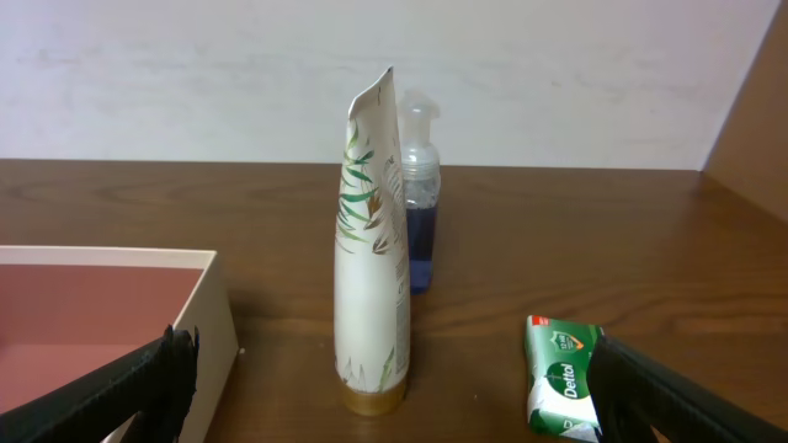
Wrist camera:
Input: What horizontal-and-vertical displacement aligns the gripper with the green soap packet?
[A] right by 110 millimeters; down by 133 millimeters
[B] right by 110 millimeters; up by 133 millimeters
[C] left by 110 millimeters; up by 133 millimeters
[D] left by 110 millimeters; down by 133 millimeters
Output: A
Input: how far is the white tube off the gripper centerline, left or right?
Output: left by 11 millimeters
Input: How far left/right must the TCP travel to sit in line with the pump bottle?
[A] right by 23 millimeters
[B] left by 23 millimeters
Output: A
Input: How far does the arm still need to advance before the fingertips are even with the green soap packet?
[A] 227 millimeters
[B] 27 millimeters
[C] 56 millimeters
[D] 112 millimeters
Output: D
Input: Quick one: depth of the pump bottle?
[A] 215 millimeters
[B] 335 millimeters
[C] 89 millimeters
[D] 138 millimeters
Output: B
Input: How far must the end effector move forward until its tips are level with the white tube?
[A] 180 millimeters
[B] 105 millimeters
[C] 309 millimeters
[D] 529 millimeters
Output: B
